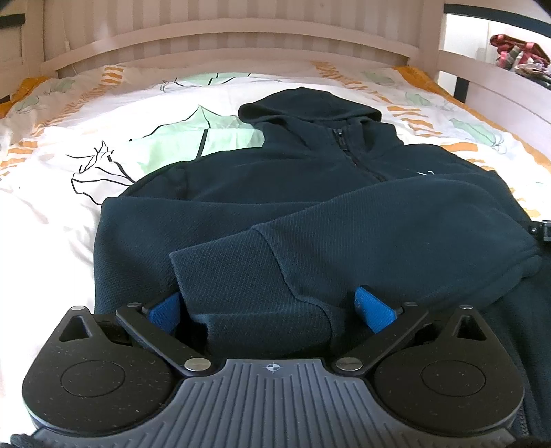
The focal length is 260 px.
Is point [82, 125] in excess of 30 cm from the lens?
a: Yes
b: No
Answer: a
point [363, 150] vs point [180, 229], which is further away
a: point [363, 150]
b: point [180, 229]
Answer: a
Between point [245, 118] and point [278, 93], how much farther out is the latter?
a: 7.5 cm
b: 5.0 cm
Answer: a
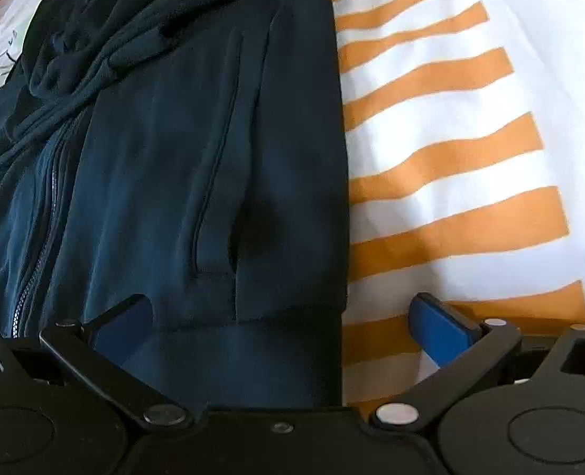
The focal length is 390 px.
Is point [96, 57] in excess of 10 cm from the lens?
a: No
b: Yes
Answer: b
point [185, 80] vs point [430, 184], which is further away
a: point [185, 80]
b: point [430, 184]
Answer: a
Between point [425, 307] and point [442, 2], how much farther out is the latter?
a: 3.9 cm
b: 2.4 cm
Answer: a
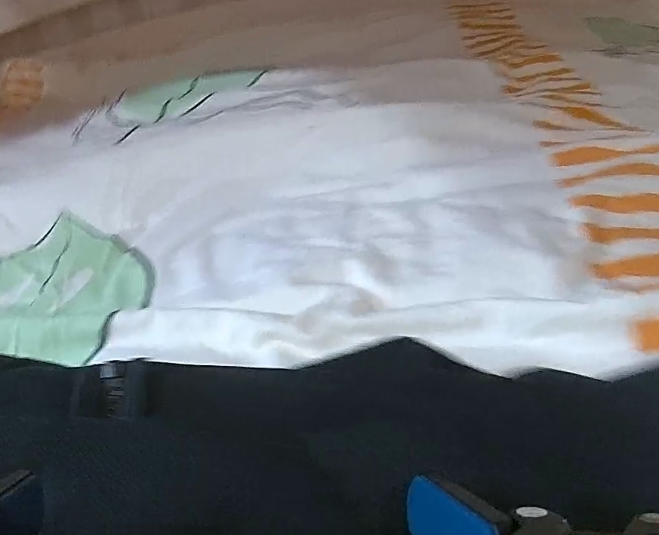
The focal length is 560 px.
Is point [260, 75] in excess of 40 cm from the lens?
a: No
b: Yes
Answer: b
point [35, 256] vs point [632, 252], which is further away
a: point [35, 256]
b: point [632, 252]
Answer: a
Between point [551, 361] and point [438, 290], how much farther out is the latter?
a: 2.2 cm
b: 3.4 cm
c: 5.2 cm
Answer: c
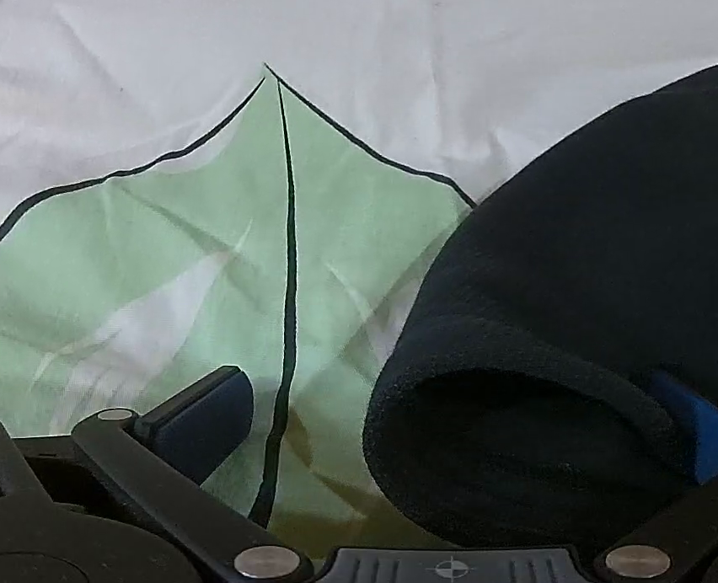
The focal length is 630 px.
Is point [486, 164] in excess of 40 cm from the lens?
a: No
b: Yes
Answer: a
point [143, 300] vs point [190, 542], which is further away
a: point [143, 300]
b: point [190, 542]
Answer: a
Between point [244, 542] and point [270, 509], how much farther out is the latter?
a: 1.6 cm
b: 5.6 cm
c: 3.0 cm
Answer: b
